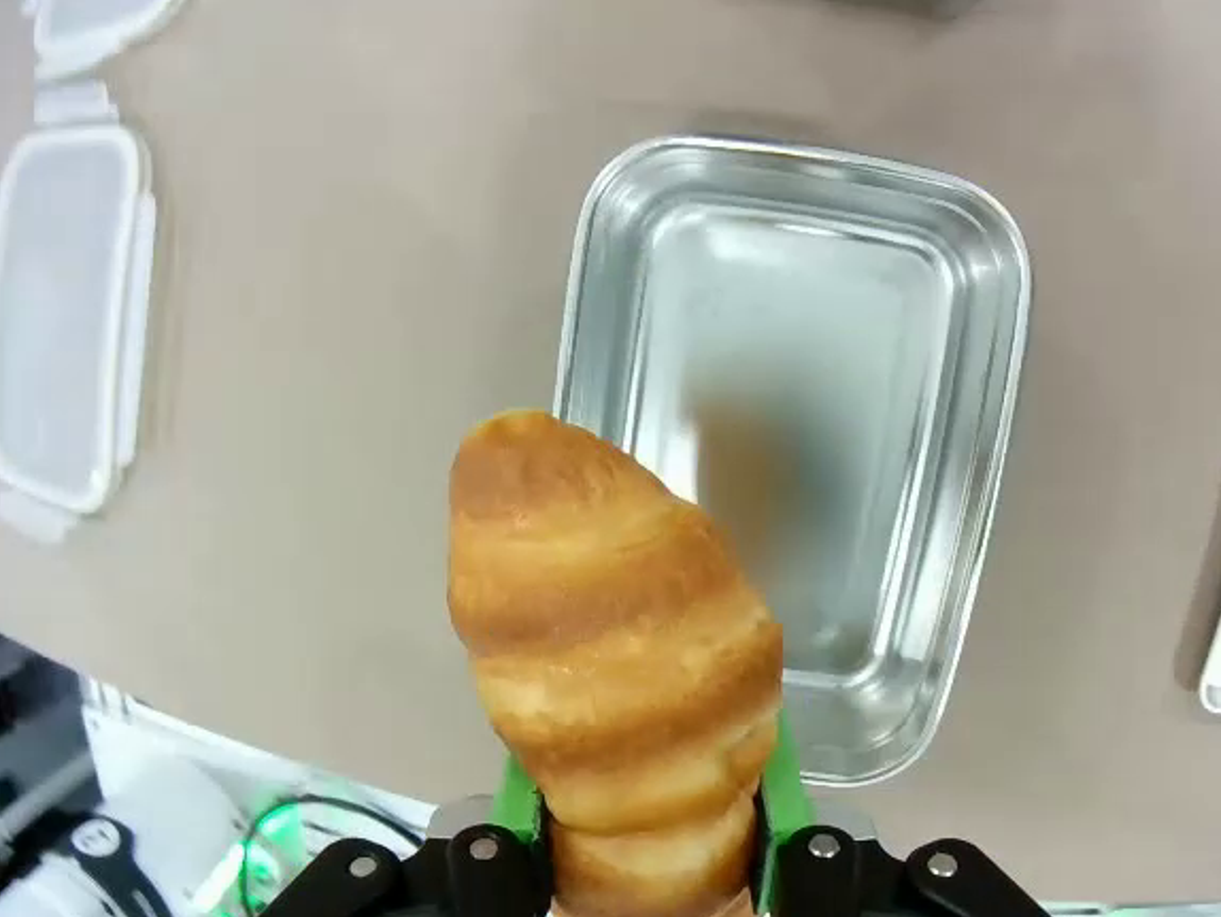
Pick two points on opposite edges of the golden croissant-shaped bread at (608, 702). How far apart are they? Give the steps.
Real size: about 4.5 cm
Edges: (504, 740), (778, 641)
Size in the image = sqrt((778 - 504)^2 + (740 - 641)^2) = 291 px
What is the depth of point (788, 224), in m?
0.242
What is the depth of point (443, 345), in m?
0.275
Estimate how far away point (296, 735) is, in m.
0.329
